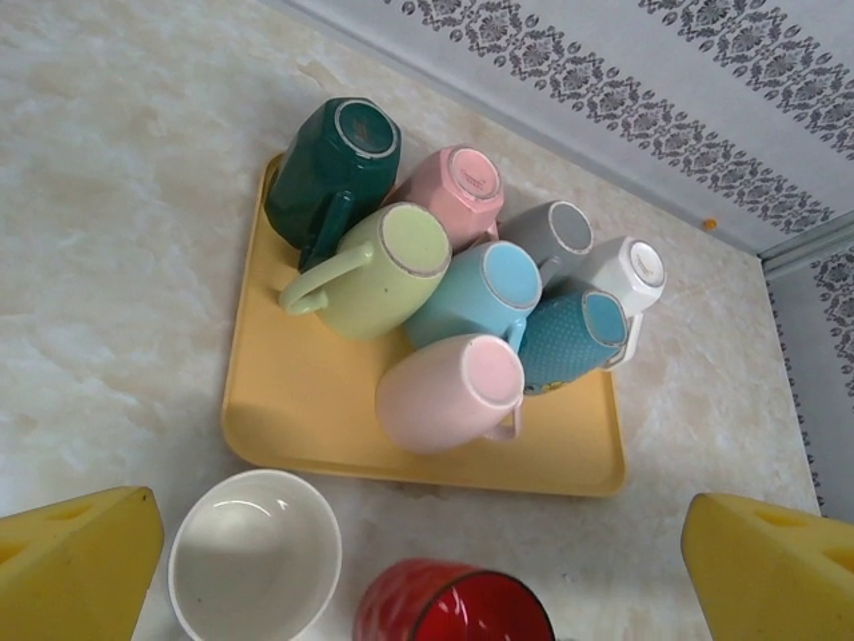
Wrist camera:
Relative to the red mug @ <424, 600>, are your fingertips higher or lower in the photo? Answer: The fingertips are higher in the photo.
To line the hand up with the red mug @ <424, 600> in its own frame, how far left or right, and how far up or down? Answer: Aligning the claw with the red mug @ <424, 600> in the gripper's frame takes 0.2 centimetres right and 16.5 centimetres down.
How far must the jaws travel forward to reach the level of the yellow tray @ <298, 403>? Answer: 25.1 centimetres along the approach axis.
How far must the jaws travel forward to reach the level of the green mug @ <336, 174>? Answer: 29.6 centimetres along the approach axis.
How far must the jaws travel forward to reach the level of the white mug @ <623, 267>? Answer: 36.6 centimetres along the approach axis.
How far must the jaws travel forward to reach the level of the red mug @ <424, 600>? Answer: 10.4 centimetres along the approach axis.
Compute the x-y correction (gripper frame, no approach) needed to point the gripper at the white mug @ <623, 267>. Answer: Aligning the claw with the white mug @ <623, 267> in gripper coordinates takes 17.6 centimetres right and 8.4 centimetres down.
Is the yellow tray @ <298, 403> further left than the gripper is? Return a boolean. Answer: True
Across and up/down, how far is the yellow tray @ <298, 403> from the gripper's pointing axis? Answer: It's 9.1 centimetres left and 14.9 centimetres down in the gripper's frame.
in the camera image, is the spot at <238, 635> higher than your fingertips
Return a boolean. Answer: False.
